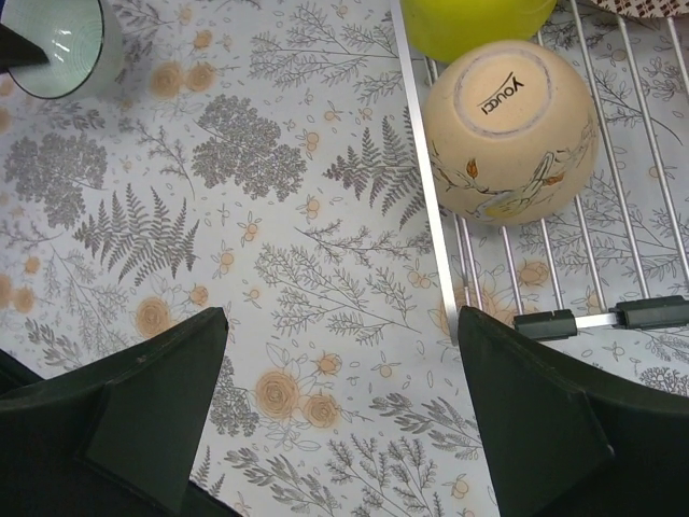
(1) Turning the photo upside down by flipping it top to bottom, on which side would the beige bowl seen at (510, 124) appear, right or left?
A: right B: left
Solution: A: right
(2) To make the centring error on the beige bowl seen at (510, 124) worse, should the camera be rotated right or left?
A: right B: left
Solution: B: left
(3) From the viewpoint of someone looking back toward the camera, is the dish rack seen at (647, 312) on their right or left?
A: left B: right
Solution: A: left
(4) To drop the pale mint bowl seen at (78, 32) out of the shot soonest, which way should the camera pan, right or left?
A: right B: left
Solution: A: right
